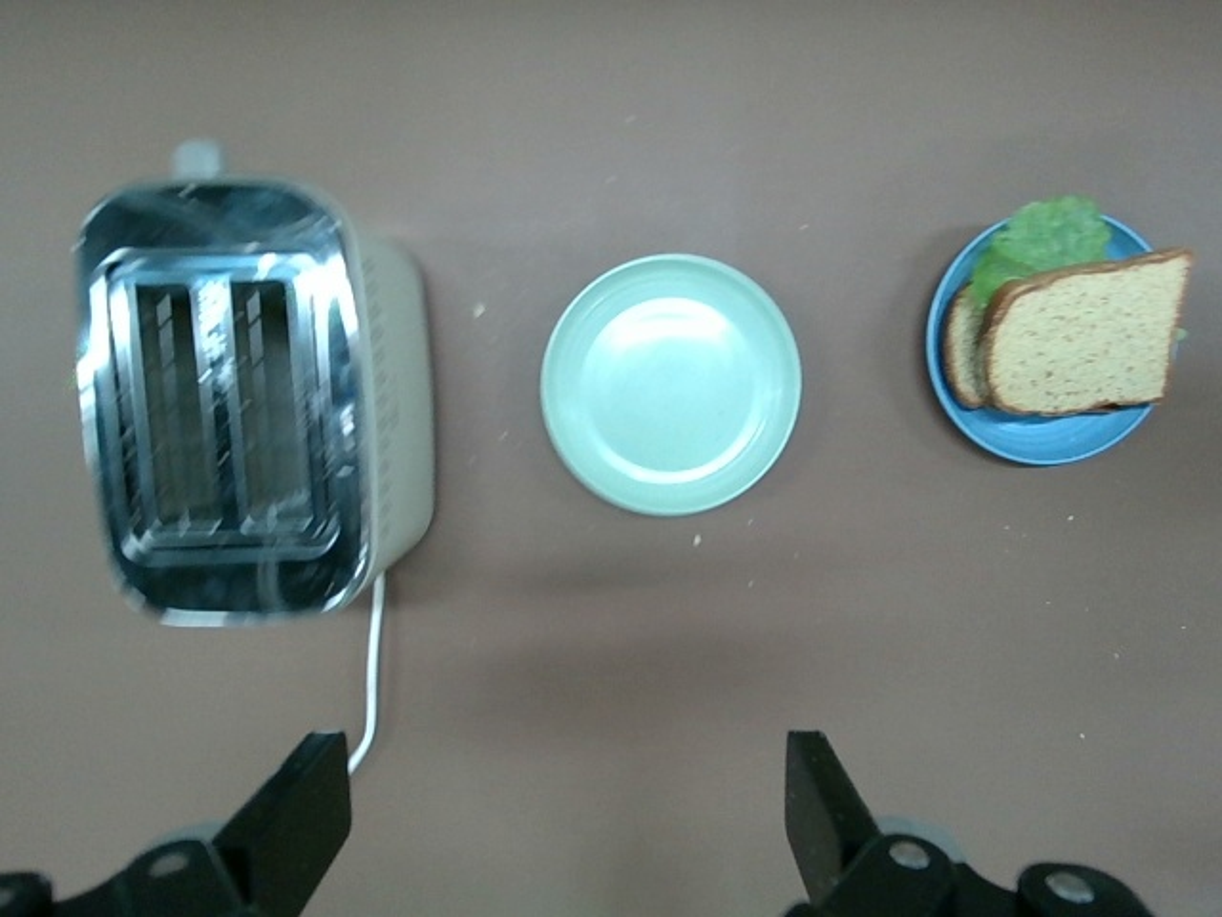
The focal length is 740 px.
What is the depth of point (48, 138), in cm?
56.1
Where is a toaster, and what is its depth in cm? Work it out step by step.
Pixel: (256, 383)
Edges: (240, 178), (270, 620)
Size in the image = sqrt((270 - 240)^2 + (620 - 178)^2) = 443 px
Real size ≈ 24.4 cm
Distance from the camera = focal length * real size / size in the image = 740 * 24.4 / 443 = 40.8 cm
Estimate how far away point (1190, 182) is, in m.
0.586
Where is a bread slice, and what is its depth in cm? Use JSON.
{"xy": [1075, 339], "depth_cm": 54.4}
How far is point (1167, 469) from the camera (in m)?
0.609
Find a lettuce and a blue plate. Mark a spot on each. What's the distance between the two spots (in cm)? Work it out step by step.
Lettuce: pixel (1054, 234), depth ≈ 54.9 cm
Blue plate: pixel (673, 371), depth ≈ 58.3 cm
Gap in the image plane ≈ 30.0 cm
Depth gap = 58.3 - 54.9 = 3.4 cm
Total distance = sqrt(gap in the image plane^2 + depth gap^2) = sqrt(30.0^2 + 3.4^2) = 30.2 cm
